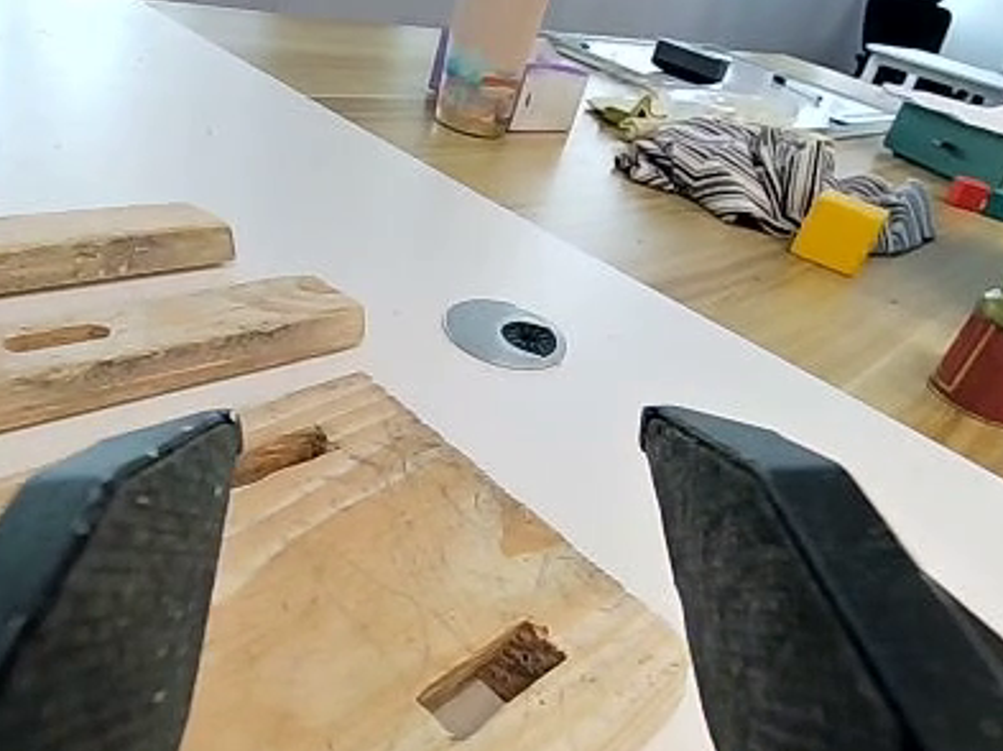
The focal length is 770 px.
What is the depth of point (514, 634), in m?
0.175
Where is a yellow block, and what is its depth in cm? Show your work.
Pixel: (840, 228)
Edges: (807, 216), (873, 249)
Span in pixels = √((873 − 807)² + (249 − 216)²) = 74 px
Actual span ≈ 4.9 cm
Depth = focal length × actual span ÷ span in pixels = 770 × 4.9 ÷ 74 = 51.0 cm
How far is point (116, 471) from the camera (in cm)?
7.3
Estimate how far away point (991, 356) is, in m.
0.382
